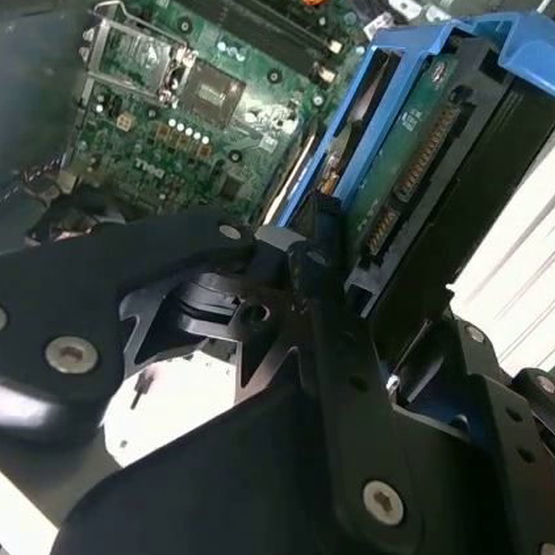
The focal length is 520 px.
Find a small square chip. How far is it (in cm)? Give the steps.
Position in the image: (211, 94)
Edge pixels: (188, 81), (236, 106)
Size in the image = sqrt((236 - 188)^2 + (106 - 81)^2) = 54 px
True size ≈ 4.1 cm
Distance = focal length * true size / size in the image = 520 * 4.1 / 54 = 39.5 cm
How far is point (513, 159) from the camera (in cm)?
11.0
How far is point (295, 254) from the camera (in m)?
0.117
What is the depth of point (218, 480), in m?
0.065
